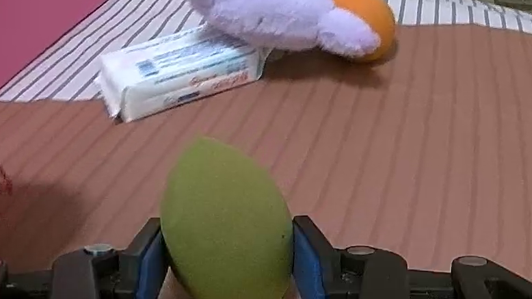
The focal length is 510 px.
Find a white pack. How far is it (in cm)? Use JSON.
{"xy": [178, 70], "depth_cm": 25.7}
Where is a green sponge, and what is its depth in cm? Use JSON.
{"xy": [228, 235], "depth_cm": 12.8}
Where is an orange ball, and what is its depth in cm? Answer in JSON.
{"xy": [371, 16], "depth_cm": 26.2}
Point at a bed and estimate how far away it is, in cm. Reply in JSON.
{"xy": [494, 146], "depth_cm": 22.2}
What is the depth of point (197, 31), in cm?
28.5
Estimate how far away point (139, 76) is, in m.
0.256
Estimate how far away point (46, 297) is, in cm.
8.8
